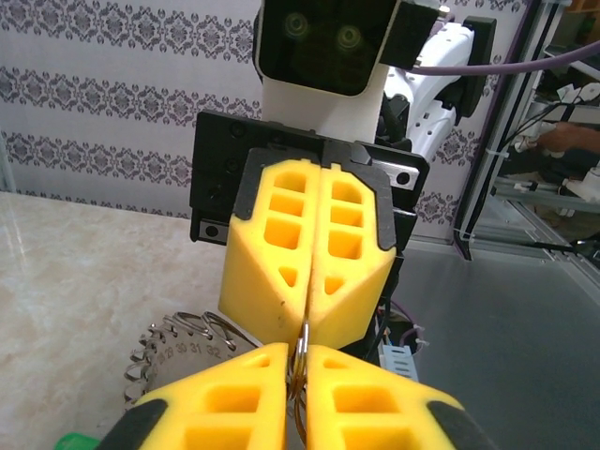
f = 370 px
I want to know how far the spot at pixel (537, 204) is from the camera.
106.8 centimeters
70 centimeters — is the spot at pixel (82, 418) closer than that to the camera? Return a boolean.
true
Tell me the distance between the spot at pixel (572, 404) and the spot at pixel (102, 264).
69.0 centimeters
Depth reading at the spot at pixel (572, 404)?
45.9 centimeters
Let me know the depth of the spot at pixel (102, 264).
59.0 centimeters
What is the depth value of the spot at pixel (101, 340)?
45.9 centimeters
